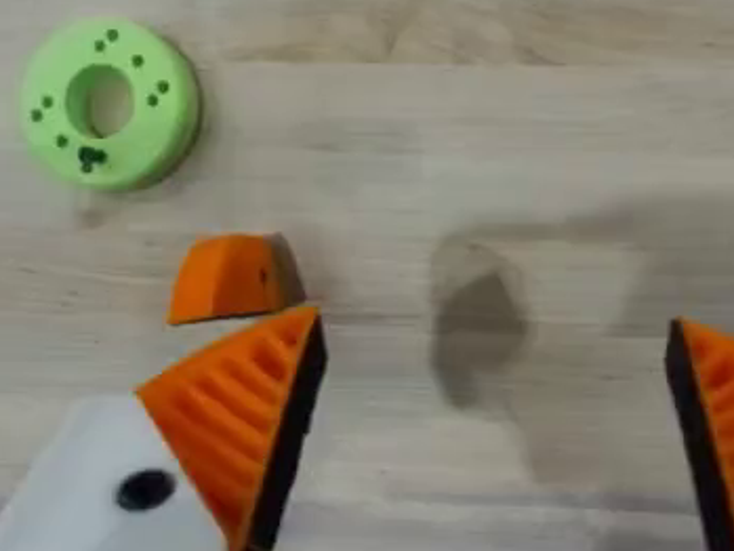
Q: teleop here, will the lime-green disc fit between the pads at 0.05 metres open?
A: no
Q: Report the depth value at the lime-green disc. I need it in metres. Just the number.
A: 0.397
